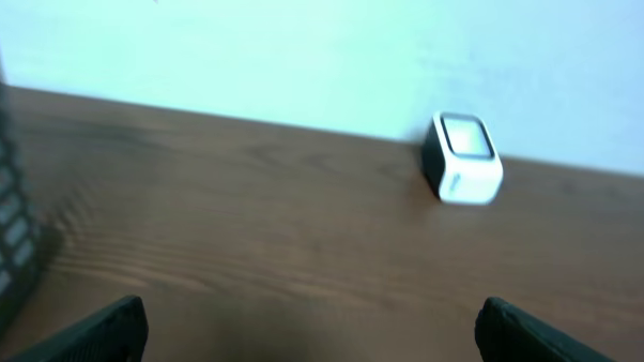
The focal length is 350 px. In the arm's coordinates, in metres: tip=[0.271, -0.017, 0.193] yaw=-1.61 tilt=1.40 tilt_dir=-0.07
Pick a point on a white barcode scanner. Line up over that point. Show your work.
White barcode scanner: pixel (460, 159)
Going straight down, the gripper lands: below the image
Error right in the image ≈ 0.233 m
Error up in the image ≈ 0.353 m
Image right, in the arm's axes = (cos(yaw), sin(yaw)) = (cos(-1.61), sin(-1.61)) = (-0.039, -0.999)
Image up, in the arm's axes = (-sin(yaw), cos(yaw)) = (0.999, -0.039)
Move = error right × image right + error up × image up = 0.233 × (-0.039, -0.999) + 0.353 × (0.999, -0.039) = (0.344, -0.247) m
New position = tip + move = (0.271, -0.017) + (0.344, -0.247) = (0.615, -0.264) m
Length of the move = √(0.344² + (-0.247)²) = 0.423 m
Lined up before the move (within 0.02 m)? 0.423 ≥ 0.02, so no
